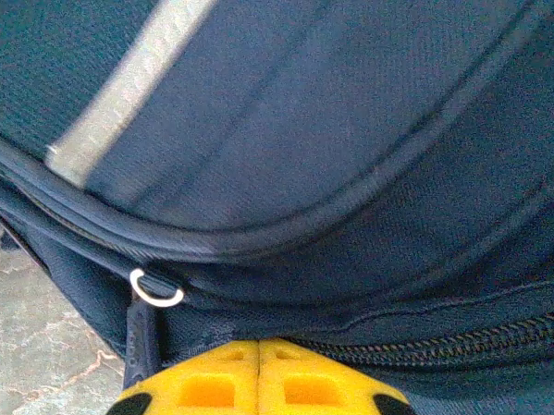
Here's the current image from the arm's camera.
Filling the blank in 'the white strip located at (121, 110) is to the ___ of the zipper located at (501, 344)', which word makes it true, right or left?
left
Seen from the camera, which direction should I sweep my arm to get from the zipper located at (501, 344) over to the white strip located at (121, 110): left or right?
left
